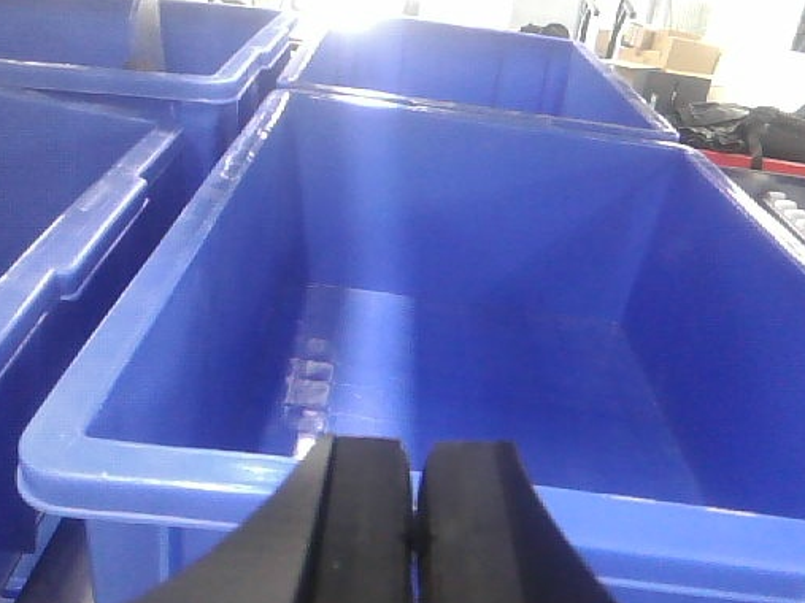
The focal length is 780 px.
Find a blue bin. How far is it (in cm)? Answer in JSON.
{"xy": [480, 70], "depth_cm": 104.3}
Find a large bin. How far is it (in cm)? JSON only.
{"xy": [38, 210], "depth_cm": 56.0}
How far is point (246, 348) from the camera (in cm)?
49.9
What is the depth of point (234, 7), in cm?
86.8
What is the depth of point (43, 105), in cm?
53.4
